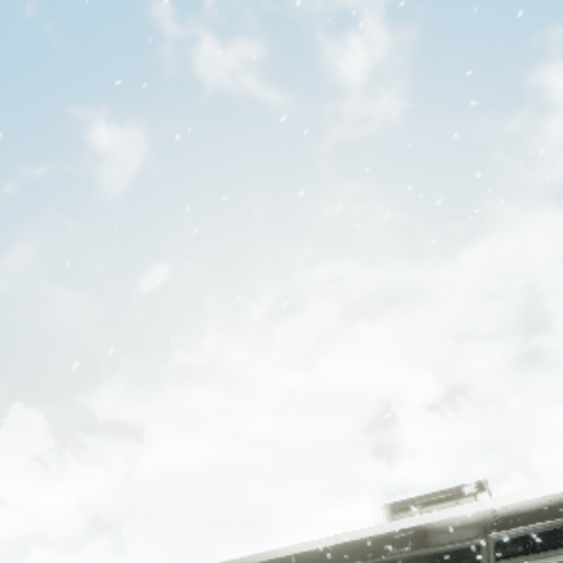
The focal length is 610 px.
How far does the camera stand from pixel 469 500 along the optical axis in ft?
45.5

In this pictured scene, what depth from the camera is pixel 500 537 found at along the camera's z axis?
376 inches

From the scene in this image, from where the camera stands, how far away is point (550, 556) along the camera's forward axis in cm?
823

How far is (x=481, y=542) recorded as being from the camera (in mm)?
9128

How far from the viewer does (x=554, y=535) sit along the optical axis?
12.3m

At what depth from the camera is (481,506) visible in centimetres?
1127
